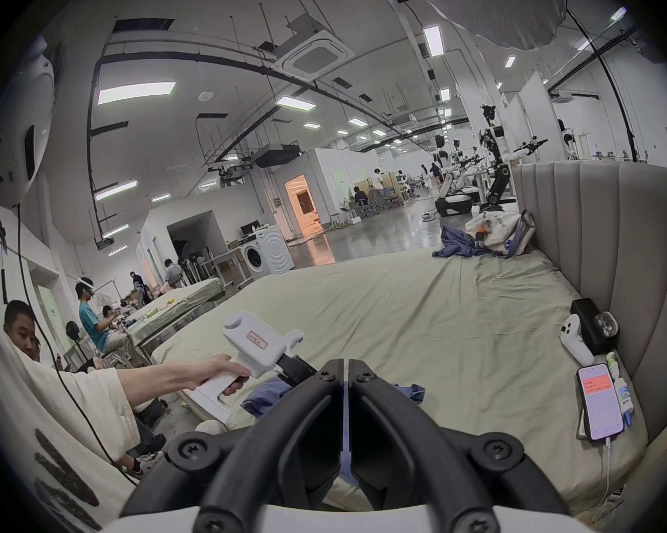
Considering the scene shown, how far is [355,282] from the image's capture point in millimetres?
1022

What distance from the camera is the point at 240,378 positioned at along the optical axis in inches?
13.05

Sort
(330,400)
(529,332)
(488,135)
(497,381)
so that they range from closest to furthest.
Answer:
1. (330,400)
2. (497,381)
3. (529,332)
4. (488,135)

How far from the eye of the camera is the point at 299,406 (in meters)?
0.07

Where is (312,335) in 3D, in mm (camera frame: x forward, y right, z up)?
(698, -72, -231)

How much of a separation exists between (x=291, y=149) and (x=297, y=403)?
8083mm

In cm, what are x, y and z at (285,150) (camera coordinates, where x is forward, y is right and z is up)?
(670.2, -169.4, 401.3)

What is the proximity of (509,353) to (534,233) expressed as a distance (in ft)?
2.06

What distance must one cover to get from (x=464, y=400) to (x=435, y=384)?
72 mm

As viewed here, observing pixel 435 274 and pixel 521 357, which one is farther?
pixel 435 274

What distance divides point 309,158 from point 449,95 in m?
5.20

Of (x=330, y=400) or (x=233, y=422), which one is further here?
(x=233, y=422)

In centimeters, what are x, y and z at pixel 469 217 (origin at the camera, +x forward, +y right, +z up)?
(312.5, 229.0, 84.4)

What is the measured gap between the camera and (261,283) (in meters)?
1.70

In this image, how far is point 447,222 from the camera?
339.4 centimetres

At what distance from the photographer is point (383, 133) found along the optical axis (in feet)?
23.25

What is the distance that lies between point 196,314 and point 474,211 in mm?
4091

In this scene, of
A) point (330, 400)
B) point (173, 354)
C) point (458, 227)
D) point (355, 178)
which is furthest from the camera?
point (355, 178)

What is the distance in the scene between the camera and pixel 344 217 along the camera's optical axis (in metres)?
7.23

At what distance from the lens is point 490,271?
0.65 meters

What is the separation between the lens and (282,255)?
12.295 ft

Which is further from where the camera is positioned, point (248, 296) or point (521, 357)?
point (248, 296)

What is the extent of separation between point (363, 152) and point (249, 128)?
4279mm
